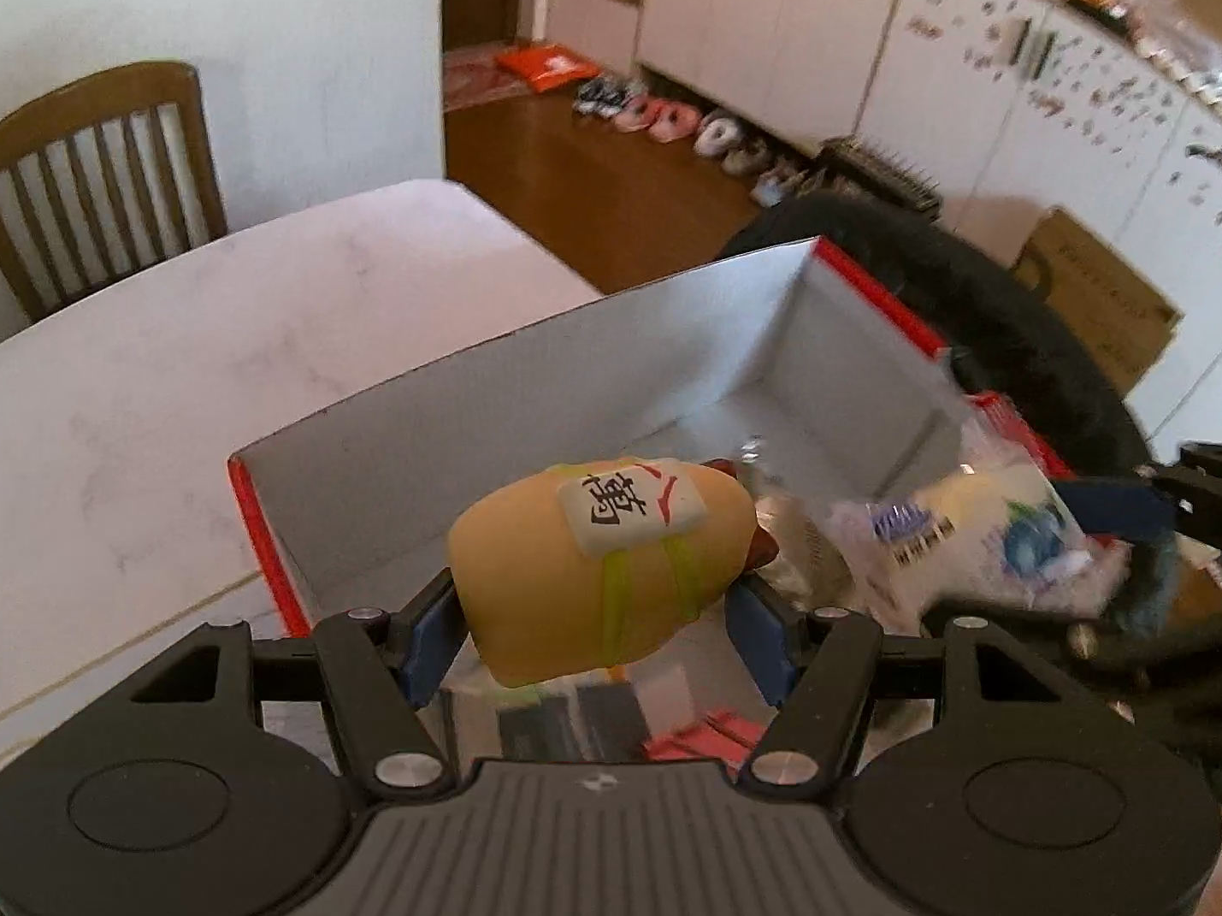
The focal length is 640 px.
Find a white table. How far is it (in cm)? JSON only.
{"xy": [133, 412], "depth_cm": 31.3}
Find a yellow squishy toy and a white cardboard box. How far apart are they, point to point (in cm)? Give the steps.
Yellow squishy toy: pixel (605, 559), depth ≈ 11.0 cm
White cardboard box: pixel (520, 387), depth ≈ 24.7 cm
Difference in the image plane ≈ 4.9 cm
Depth difference = 24.7 - 11.0 = 13.7 cm
Total distance = √(difference in the image plane² + depth difference²) = √(4.9² + 13.7²) = 14.5 cm
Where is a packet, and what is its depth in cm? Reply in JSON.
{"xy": [972, 544], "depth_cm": 13.5}
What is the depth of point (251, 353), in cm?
35.2
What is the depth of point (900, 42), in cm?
137.7
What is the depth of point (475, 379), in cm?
22.9
